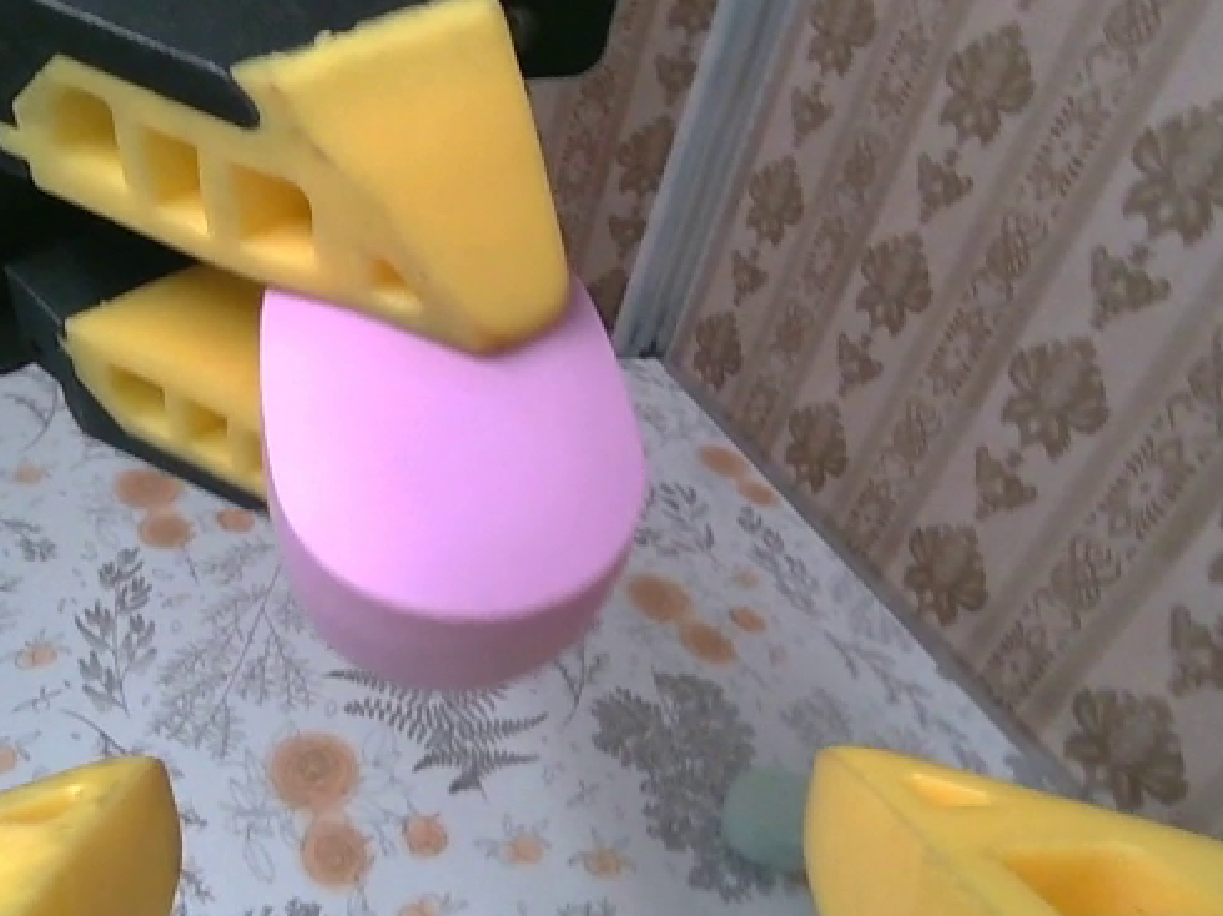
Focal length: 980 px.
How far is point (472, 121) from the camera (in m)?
0.105
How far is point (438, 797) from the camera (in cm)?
43.5
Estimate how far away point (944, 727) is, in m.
0.539
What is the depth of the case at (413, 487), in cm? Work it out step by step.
True size ≈ 3.8 cm
Edges: (268, 491), (645, 482)
Size in pixels = √((645 − 268)² + (491 − 482)²) = 377 px
Distance = focal length × true size ÷ size in pixels = 980 × 3.8 ÷ 377 = 9.9 cm
